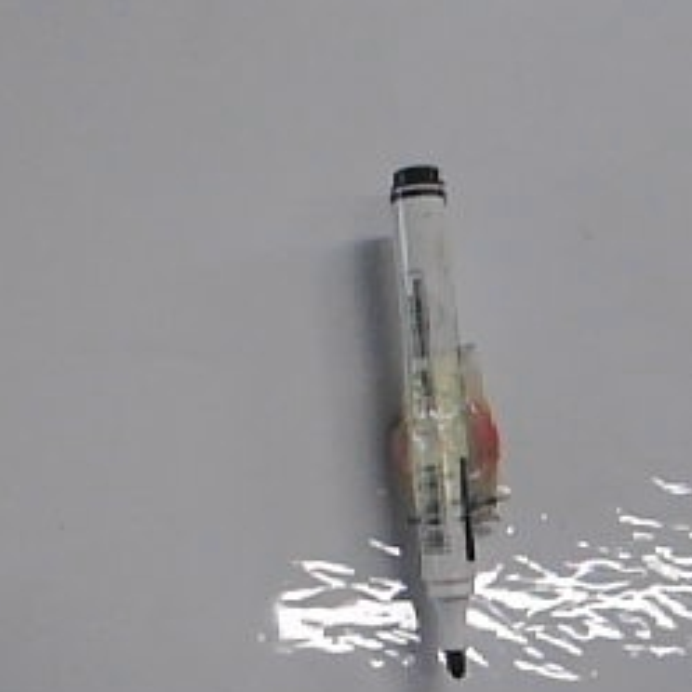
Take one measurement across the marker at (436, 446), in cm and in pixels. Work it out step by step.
Actual size ≈ 13.2 cm
Endpoints: (420, 165), (450, 672)
Apparent size = √((450 - 420)² + (672 - 165)²) = 508 px
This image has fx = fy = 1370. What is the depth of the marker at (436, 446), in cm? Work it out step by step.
Distance from the camera = focal length · actual size / apparent size = 1370 · 13.2 / 508 = 35.6 cm
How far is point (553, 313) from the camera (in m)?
0.387
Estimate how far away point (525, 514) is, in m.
0.381
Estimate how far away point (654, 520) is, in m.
0.385
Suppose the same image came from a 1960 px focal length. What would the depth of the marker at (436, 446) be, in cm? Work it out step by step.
Distance from the camera = focal length · actual size / apparent size = 1960 · 13.2 / 508 = 50.9 cm
